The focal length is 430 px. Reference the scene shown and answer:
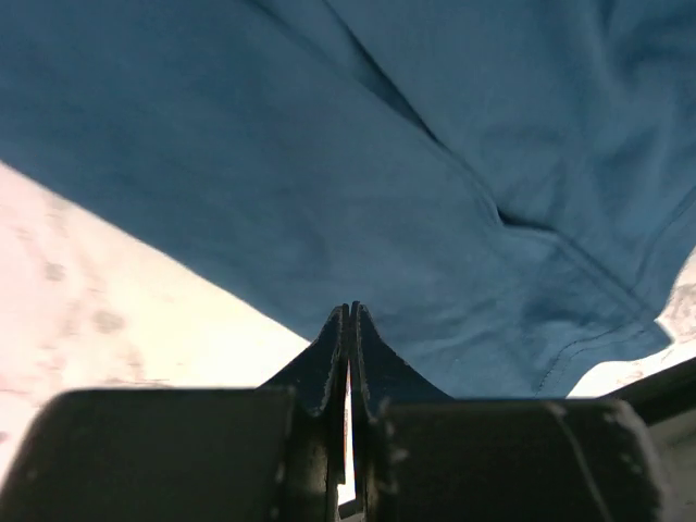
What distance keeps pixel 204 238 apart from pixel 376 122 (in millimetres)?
85

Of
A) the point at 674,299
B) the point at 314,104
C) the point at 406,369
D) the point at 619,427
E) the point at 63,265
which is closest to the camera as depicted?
the point at 619,427

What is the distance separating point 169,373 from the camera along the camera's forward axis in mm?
208

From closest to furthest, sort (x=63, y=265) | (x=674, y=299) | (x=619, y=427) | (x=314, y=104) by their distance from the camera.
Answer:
(x=619, y=427), (x=314, y=104), (x=63, y=265), (x=674, y=299)

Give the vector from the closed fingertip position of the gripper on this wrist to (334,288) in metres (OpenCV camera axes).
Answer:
(-0.007, -0.007, 0.047)

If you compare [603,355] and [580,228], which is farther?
[603,355]

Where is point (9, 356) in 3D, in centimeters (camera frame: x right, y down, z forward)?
(-16.0, 4.3, 19.5)

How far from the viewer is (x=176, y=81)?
0.154m

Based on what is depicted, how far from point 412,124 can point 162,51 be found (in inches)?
3.72

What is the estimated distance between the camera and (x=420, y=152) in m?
0.171

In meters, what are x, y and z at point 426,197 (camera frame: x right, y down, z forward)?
(0.031, -0.027, 0.180)

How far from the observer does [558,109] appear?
172mm

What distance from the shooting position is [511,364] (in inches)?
8.91

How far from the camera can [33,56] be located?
0.148m

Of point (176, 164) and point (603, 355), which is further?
point (603, 355)

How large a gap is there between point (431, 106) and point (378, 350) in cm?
10.6

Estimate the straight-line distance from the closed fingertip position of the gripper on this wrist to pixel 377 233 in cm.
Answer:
4.9

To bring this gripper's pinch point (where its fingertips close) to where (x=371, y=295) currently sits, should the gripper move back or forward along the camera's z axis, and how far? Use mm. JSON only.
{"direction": "forward", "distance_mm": 51}

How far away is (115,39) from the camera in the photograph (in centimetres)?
14.7

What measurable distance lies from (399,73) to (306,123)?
0.129 ft

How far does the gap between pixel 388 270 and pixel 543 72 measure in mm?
102

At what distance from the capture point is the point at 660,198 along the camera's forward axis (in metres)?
0.195

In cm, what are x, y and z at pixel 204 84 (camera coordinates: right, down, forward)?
(-5.4, -6.5, 15.5)

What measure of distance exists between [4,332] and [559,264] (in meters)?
0.259

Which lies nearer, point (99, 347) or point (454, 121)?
point (454, 121)

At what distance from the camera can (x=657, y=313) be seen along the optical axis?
0.224 metres

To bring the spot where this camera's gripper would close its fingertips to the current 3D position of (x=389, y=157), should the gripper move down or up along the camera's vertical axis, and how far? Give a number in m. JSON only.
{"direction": "up", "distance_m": 0.061}
